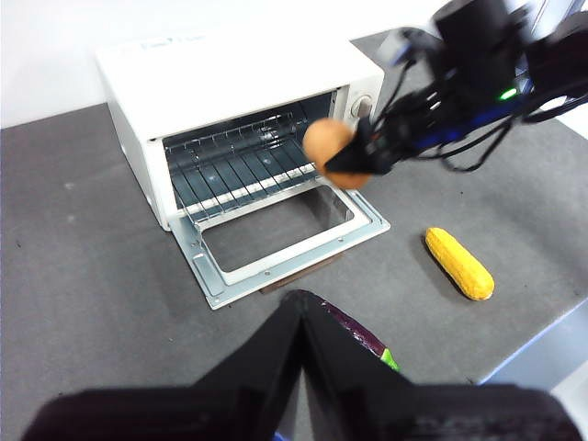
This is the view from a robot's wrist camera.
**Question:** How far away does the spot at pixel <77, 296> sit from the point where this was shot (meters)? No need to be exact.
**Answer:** Looks like 0.56 meters.

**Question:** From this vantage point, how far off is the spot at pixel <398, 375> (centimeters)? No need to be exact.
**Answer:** Depth: 8 centimeters.

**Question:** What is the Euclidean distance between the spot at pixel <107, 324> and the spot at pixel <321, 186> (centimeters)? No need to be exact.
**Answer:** Just about 39 centimeters.

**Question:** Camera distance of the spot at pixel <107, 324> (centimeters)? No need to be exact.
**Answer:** I'd estimate 54 centimeters.

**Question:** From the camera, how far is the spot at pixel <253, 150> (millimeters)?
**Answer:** I'd say 724 millimeters.

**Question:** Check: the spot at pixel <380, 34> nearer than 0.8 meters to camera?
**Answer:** nope

